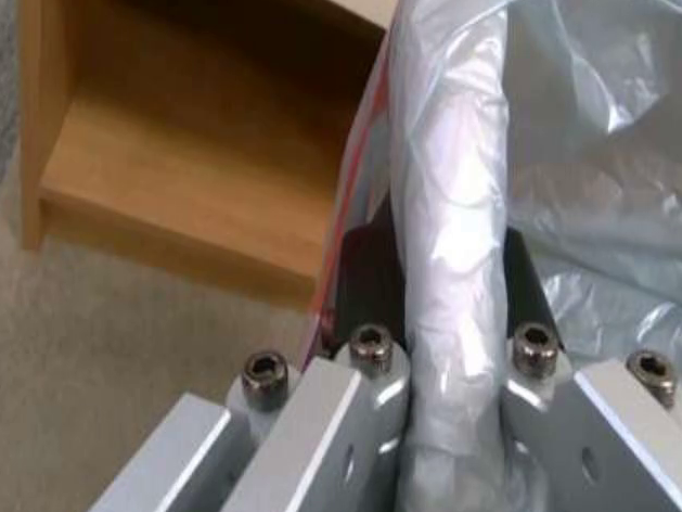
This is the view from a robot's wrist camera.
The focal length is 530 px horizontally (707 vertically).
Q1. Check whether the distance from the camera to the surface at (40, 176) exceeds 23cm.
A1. yes

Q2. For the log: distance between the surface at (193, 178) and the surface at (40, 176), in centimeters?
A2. 12cm

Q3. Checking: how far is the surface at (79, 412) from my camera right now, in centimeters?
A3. 43cm

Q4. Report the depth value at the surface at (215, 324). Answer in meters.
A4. 0.50m

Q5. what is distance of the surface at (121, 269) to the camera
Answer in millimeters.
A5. 485mm

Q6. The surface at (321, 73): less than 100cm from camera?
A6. yes

